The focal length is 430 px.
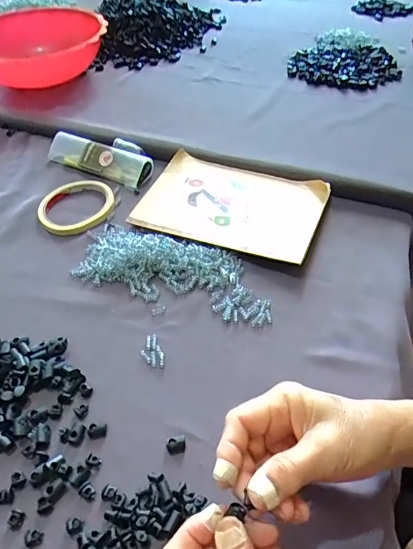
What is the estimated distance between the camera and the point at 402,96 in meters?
0.675

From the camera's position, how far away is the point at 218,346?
0.390 m

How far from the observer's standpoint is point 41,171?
23.53 inches

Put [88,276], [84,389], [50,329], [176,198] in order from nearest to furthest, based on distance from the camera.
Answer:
1. [84,389]
2. [50,329]
3. [88,276]
4. [176,198]

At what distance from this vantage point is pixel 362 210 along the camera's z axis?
52.4 centimetres

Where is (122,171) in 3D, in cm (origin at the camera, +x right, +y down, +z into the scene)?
(-11.4, -13.9, 57.6)

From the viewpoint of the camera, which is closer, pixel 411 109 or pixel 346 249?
pixel 346 249

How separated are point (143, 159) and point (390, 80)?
1.485 ft

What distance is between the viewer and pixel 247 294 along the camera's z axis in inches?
16.69

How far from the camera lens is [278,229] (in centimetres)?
48.2

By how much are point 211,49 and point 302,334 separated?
0.673m

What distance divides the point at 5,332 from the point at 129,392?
13.9cm

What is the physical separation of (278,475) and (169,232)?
0.300 m

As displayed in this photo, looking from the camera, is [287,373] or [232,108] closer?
[287,373]

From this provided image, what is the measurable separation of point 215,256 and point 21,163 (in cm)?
34.8

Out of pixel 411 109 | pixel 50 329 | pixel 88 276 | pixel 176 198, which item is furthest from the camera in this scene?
pixel 411 109

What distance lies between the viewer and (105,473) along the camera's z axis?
0.312 m

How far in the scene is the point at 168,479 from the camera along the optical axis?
306 millimetres

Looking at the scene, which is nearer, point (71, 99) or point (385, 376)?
point (385, 376)

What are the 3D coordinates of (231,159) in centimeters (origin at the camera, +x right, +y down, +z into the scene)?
(3.3, -15.4, 56.9)

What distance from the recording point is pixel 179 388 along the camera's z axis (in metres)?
0.362

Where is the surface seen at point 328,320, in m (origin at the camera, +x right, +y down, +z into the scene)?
(0.116, 0.044, 0.403)

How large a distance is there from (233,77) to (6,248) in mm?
493
